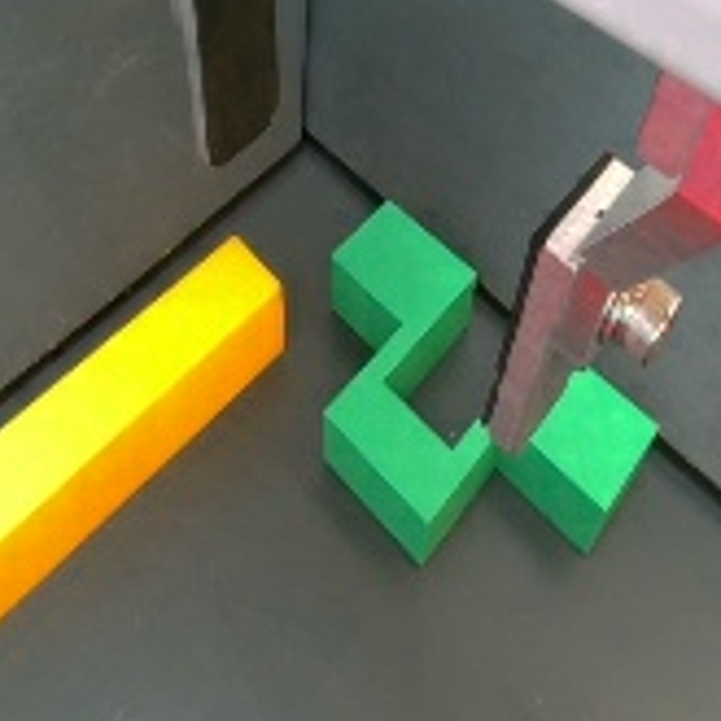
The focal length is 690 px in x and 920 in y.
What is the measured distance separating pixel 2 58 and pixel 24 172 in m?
0.042

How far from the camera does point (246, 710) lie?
0.886 ft

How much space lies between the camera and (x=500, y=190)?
36.6 cm

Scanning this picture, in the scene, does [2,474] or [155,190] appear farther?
[155,190]

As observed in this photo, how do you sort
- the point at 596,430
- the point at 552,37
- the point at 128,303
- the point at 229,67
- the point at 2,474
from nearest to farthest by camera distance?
the point at 229,67
the point at 2,474
the point at 596,430
the point at 552,37
the point at 128,303

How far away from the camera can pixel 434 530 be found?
0.294 metres

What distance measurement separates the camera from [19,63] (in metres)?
0.335

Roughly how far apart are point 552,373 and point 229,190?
0.300 m

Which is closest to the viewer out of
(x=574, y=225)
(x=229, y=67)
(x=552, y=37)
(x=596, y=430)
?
(x=574, y=225)

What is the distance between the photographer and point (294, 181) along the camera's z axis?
1.386 ft

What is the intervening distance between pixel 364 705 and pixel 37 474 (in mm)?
153

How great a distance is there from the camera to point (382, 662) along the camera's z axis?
0.927ft

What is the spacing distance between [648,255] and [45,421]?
0.850 feet

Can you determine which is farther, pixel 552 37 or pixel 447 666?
pixel 552 37

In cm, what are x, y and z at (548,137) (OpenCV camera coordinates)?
(9.1, -8.1, 34.1)

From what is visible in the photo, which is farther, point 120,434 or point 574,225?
point 120,434

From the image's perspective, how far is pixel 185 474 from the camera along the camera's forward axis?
1.055ft

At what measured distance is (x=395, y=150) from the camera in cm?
40.1

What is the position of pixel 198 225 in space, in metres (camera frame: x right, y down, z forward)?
(-0.093, -0.058, 0.390)

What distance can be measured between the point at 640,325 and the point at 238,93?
0.090m

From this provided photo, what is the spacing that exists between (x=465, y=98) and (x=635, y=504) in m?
0.178

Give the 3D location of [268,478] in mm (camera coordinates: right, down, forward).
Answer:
(-44, 42, 322)

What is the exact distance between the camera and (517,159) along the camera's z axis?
1.169ft
